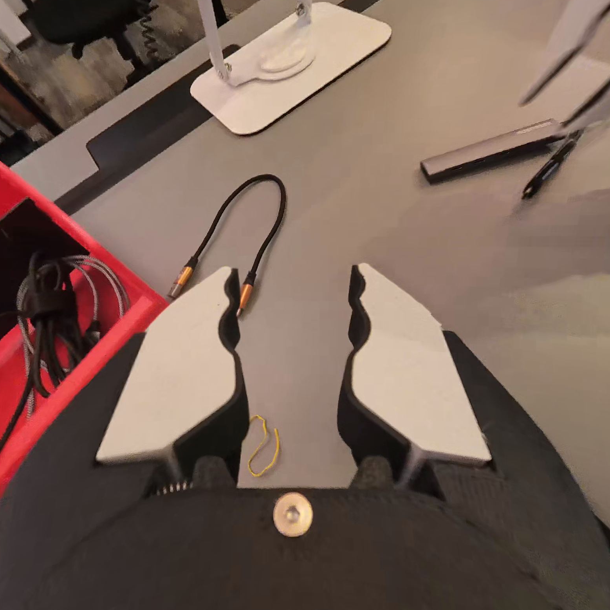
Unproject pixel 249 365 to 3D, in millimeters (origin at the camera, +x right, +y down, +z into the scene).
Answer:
(-42, 45, 237)

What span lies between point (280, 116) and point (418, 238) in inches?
8.68

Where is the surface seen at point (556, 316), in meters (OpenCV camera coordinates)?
(0.160, 0.007, 0.208)

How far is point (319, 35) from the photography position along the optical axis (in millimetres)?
388

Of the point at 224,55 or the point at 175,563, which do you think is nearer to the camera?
the point at 175,563

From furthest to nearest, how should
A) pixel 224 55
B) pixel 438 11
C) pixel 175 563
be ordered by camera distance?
pixel 224 55 → pixel 438 11 → pixel 175 563

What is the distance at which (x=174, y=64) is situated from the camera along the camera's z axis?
0.451 m

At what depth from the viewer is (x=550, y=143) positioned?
0.261 meters

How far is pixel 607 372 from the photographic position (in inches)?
7.49

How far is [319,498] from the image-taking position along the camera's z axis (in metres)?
0.052

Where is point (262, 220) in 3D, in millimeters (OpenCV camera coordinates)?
(-41, -80, 292)

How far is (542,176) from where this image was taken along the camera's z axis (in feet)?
0.761

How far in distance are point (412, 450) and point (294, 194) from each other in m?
0.271

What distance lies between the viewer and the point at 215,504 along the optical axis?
5.1 centimetres

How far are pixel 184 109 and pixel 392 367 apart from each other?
1.483ft

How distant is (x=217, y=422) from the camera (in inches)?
2.66

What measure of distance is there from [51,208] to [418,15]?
0.444 m

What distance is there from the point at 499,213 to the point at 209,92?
0.369 metres

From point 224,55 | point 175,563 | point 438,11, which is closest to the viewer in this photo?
point 175,563

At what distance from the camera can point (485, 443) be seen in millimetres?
65

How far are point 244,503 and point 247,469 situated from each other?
0.177 m
